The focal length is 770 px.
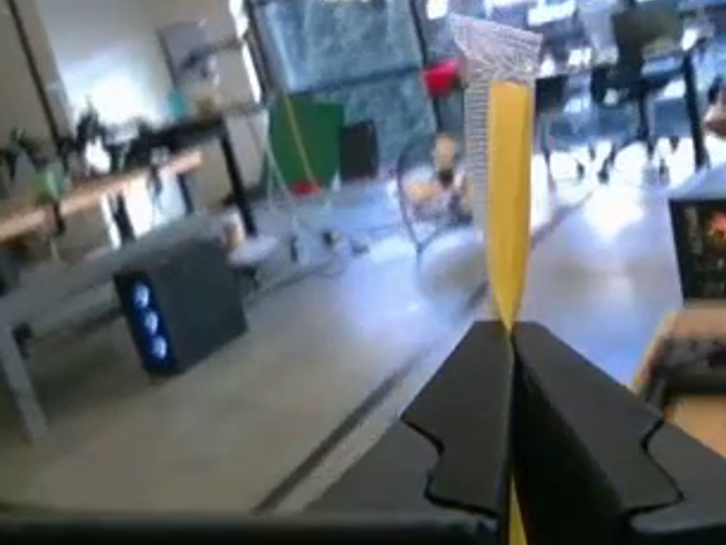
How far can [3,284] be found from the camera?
332.2cm

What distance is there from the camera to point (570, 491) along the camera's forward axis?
0.073m

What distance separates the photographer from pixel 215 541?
0.121 feet

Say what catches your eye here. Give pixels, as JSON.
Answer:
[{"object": "yellow stick", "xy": [505, 184]}]

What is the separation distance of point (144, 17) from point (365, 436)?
10.356ft

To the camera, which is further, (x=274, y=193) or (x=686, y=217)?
(x=274, y=193)

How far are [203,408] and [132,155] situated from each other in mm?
1417

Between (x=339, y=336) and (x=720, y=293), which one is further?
(x=339, y=336)

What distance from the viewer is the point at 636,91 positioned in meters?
4.028

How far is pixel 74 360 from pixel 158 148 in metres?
1.196

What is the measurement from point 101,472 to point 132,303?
0.859 metres

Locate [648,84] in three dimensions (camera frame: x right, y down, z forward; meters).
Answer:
(1.541, -1.012, 3.974)

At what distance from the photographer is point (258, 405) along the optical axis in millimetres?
3028

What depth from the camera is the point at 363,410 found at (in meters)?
2.755

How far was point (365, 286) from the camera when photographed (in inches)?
159.99

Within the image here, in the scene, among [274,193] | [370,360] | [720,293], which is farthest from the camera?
[274,193]

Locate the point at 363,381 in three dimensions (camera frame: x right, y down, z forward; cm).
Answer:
(0.9, 41.2, 297.3)

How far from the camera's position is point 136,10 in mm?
4569
